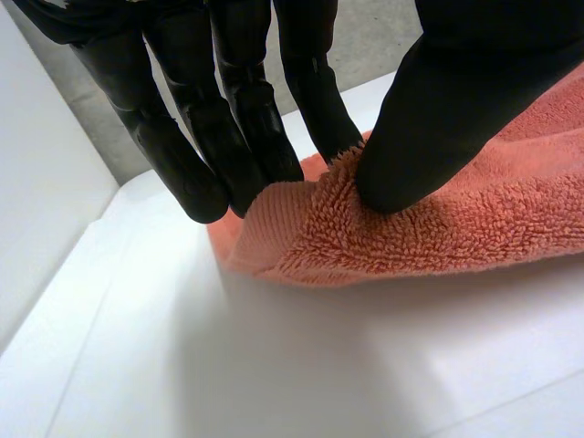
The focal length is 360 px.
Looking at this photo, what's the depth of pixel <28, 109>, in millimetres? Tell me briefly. The distance between the lens and pixel <28, 109> is 415 millimetres.
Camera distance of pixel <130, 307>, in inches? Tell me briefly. The range from the camera to pixel <130, 307> is 9.4 inches.
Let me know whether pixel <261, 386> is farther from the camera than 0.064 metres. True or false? True.
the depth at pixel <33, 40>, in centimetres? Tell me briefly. The camera sees pixel <33, 40> at a depth of 48.5 centimetres.
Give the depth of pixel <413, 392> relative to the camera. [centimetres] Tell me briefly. The camera sees pixel <413, 392> at a depth of 12.2 centimetres.
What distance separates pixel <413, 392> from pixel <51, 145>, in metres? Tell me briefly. The 3D distance between pixel <413, 392> and pixel <51, 145> comes to 0.474 metres.
